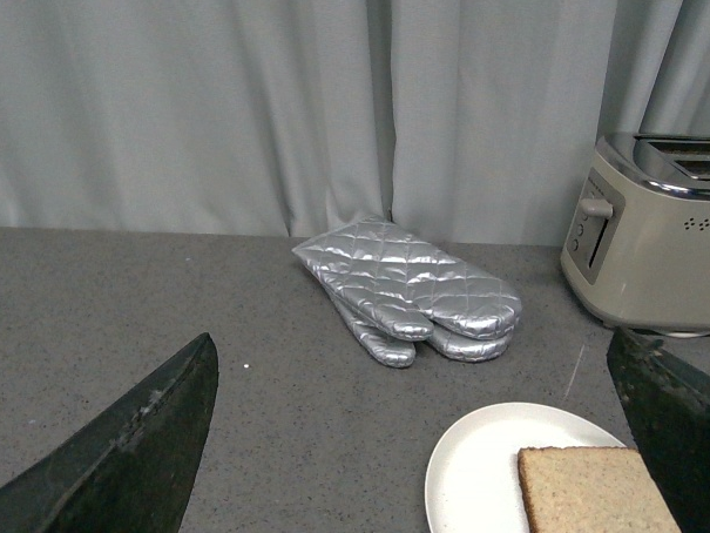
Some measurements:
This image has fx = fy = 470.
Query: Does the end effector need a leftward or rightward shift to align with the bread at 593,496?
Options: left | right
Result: right
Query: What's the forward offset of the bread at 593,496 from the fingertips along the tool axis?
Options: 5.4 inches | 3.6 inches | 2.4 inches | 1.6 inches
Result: 5.4 inches
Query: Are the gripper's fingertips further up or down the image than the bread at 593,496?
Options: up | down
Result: up
